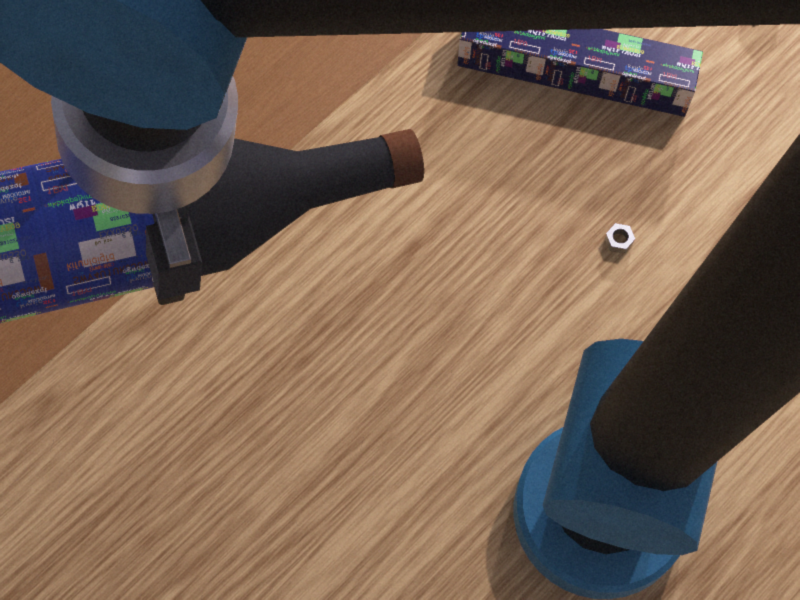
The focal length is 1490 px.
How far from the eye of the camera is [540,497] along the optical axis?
3.424 feet

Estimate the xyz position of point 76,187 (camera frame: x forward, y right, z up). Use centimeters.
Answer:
(74.5, -16.2, 5.6)

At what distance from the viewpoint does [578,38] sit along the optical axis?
3.828ft

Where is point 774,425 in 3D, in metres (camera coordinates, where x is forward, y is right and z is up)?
(1.100, 0.277, -0.093)

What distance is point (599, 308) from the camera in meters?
1.132

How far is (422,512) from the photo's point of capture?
107.4 cm

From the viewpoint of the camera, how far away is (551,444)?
3.469 ft

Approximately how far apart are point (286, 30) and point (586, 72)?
0.702 meters

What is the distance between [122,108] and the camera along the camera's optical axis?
545mm

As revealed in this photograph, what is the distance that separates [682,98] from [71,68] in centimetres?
72.6

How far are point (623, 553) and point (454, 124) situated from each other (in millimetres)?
370

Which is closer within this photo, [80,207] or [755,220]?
[755,220]

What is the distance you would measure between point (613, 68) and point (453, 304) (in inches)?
8.82

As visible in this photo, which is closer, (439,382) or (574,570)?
(574,570)

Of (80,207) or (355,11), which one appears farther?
(80,207)

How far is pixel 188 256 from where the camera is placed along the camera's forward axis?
2.218 feet

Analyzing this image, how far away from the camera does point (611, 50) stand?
3.817 feet
